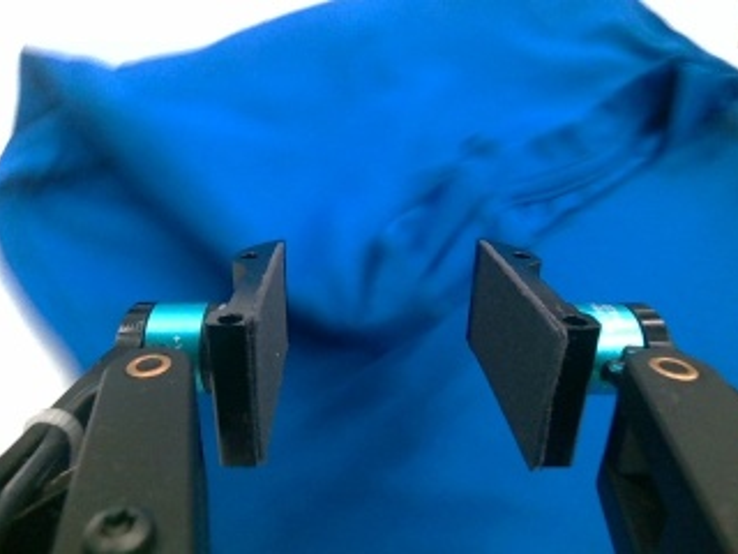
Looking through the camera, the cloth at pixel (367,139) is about 0.217 m away.
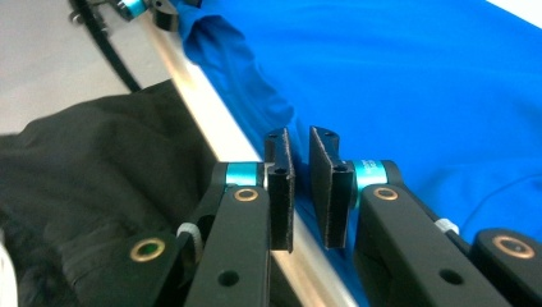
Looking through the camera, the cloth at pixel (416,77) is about 0.192 m away.
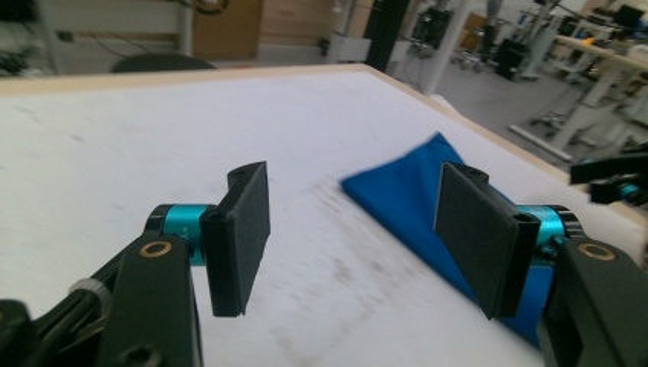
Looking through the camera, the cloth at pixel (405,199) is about 0.339 m away.
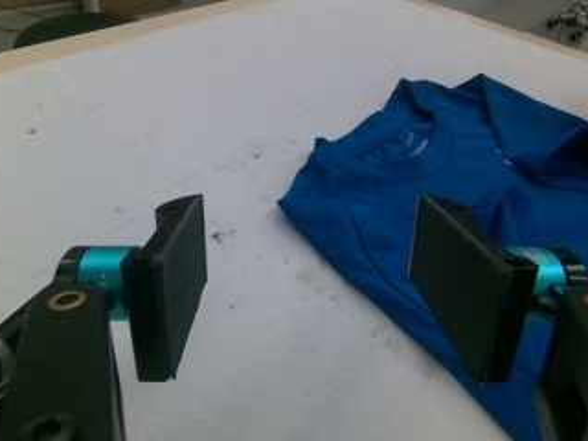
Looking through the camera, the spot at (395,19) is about 0.499 m away.
